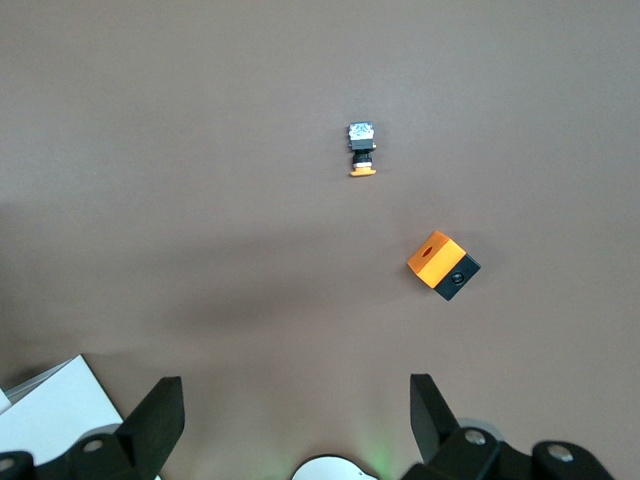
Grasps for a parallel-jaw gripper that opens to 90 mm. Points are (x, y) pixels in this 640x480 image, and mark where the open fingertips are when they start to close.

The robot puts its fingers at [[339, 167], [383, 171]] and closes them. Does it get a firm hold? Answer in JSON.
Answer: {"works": true}

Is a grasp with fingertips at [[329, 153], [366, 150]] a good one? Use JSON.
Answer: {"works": false, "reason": "finger_hits_object"}

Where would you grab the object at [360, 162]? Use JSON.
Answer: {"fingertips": [[344, 150], [380, 148]]}

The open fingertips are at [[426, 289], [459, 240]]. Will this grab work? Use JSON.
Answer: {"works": true}

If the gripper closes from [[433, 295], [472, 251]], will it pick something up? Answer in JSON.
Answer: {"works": true}

